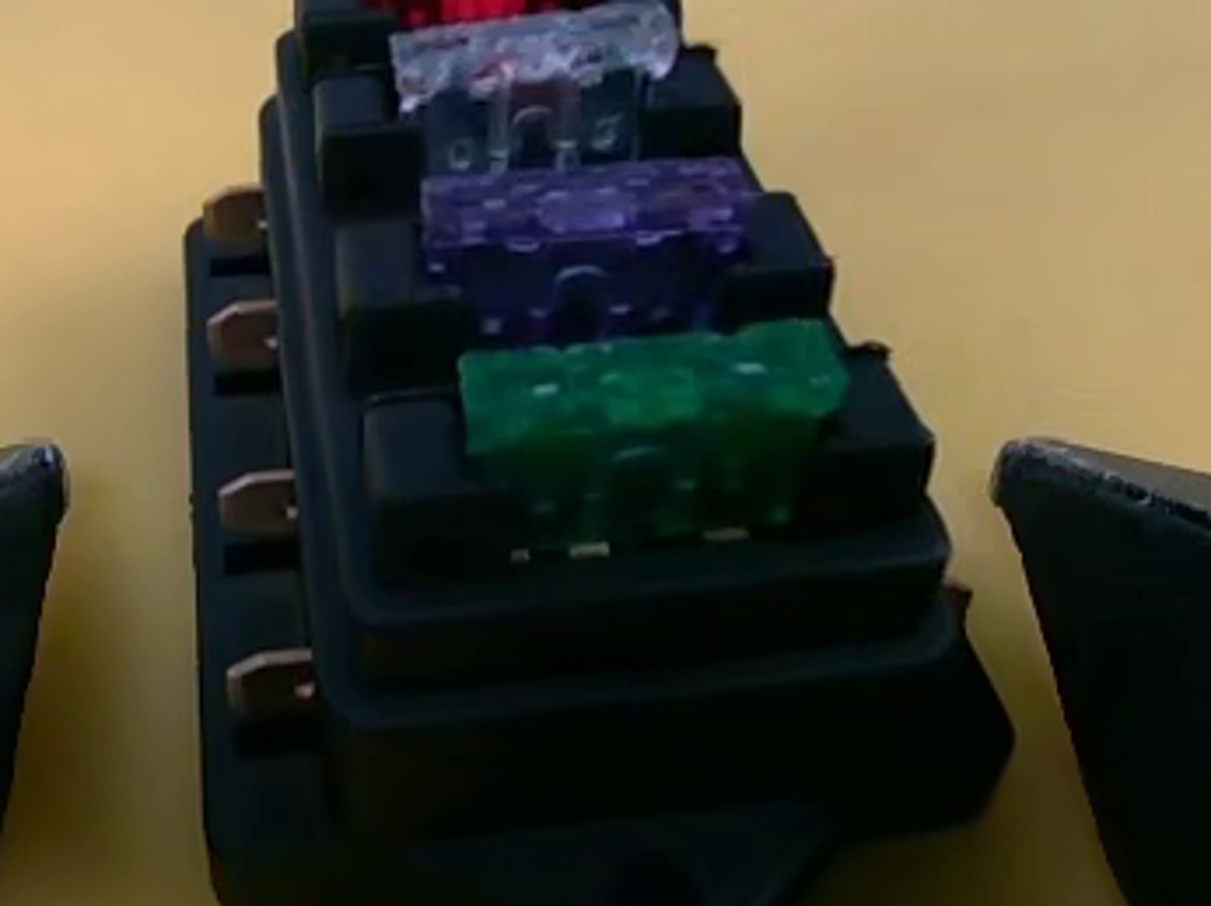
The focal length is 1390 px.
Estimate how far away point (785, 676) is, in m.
0.082
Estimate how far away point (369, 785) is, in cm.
8.0
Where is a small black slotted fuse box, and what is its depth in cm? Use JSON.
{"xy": [582, 620], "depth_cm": 8.1}
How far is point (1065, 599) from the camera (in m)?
0.094
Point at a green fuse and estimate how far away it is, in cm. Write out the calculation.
Pixel: (635, 439)
Edges: (470, 454), (825, 421)
Size in the image = √((825 − 470)² + (454 − 421)²) = 357 px
Physical size ≈ 2.1 cm
Depth = focal length × physical size ÷ size in the image = 1390 × 2.1 ÷ 357 = 8.2 cm
